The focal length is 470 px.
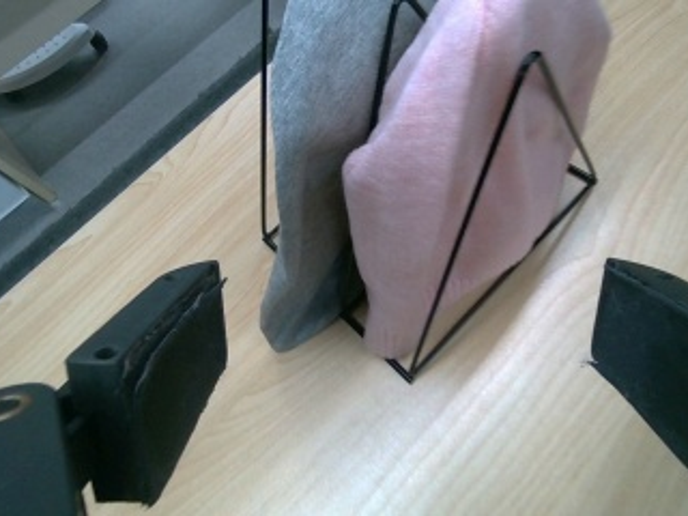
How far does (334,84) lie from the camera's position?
0.598ft

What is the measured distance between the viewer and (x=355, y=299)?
324 millimetres

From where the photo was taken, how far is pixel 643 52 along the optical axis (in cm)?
35.6

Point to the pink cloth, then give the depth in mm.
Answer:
(474, 162), 170 mm

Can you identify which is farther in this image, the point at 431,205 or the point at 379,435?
the point at 379,435

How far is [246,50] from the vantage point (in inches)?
56.75

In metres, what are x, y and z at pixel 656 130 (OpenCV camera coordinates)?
(0.224, -0.092, 0.324)

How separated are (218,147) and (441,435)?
31.0 cm

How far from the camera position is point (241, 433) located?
30.5 cm

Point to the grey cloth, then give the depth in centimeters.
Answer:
(319, 151), 18.8 centimeters

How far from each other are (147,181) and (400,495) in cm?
34.0

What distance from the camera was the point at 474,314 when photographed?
30.0cm

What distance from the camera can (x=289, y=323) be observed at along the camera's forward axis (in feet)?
0.95

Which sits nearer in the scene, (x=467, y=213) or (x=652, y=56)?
(x=467, y=213)

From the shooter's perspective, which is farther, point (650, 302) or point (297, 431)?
point (297, 431)

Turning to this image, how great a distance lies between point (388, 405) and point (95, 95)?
1.61m

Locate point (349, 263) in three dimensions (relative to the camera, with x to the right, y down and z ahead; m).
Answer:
(0.004, 0.003, 0.285)

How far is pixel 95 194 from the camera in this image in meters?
1.32

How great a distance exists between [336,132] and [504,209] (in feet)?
0.30
